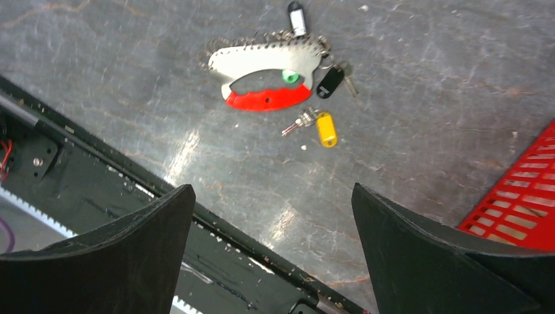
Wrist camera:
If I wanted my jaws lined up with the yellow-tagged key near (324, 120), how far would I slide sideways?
right by 7.0cm
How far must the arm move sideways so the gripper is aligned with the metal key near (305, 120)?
right by 4.4cm
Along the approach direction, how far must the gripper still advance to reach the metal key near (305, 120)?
about 20.4cm
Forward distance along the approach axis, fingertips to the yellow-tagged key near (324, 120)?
about 20.2cm
